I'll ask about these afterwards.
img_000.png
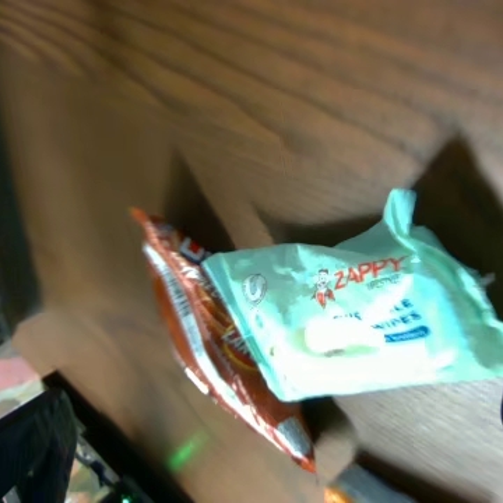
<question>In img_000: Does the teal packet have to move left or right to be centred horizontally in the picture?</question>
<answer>left</answer>
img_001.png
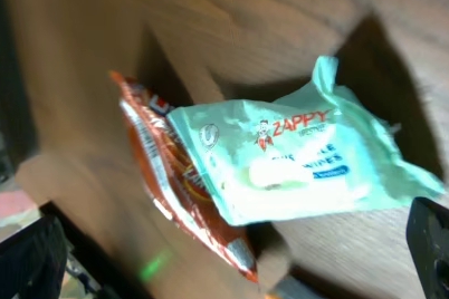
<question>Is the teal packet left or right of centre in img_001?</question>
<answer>right</answer>
